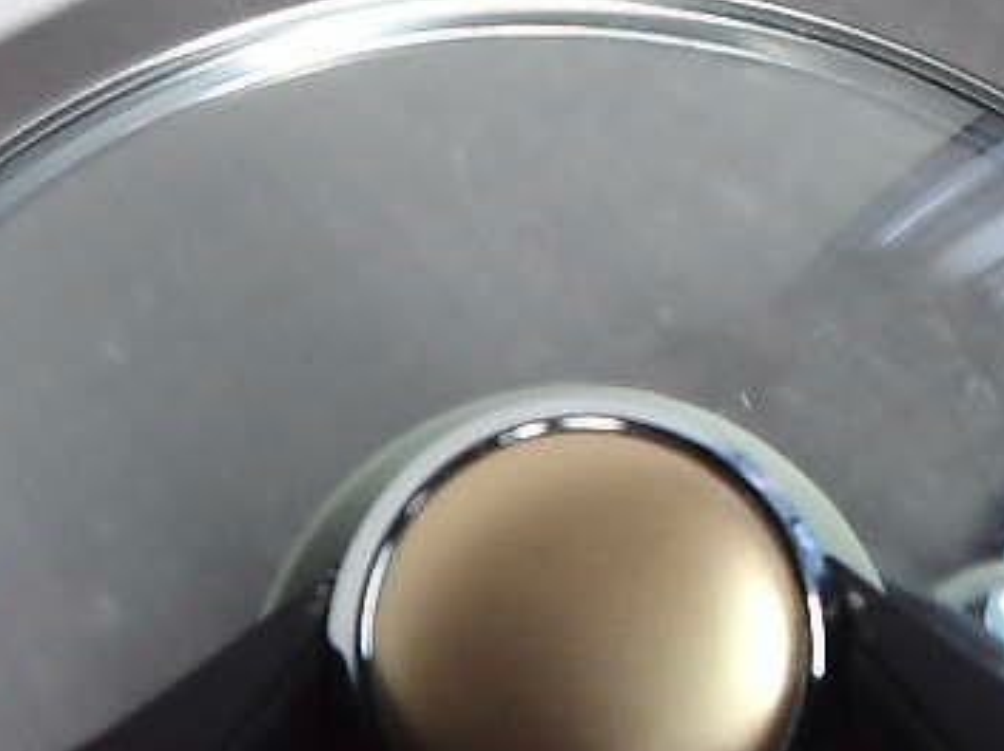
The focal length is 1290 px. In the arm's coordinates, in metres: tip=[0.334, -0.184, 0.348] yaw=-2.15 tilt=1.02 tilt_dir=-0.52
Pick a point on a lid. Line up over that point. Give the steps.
Lid: at (510, 516)
Going straight down, the gripper lands at: (583, 604)
Error right in the picture: about -0.003 m
Error up in the picture: about -0.007 m, after correcting for the viewing angle (in raw pixels, the point is above the landing spot)
Picture right, in the arm's axes = (cos(yaw), sin(yaw)) = (cos(-2.15), sin(-2.15)) = (-0.547, -0.837)
Picture up, in the arm's axes = (-sin(yaw), cos(yaw)) = (0.837, -0.547)
Move = error right * picture right + error up * picture up = -0.003 * (-0.547, -0.837) + (-0.007) * (0.837, -0.547) = (-0.004, 0.006) m
Target = tip + move = (0.334, -0.184) + (-0.004, 0.006) = (0.330, -0.178) m
Length of the move = sqrt((-0.004)^2 + 0.006^2) = 0.007 m
Lined up before moving (within 0.02 m)? 0.007 < 0.02, so yes
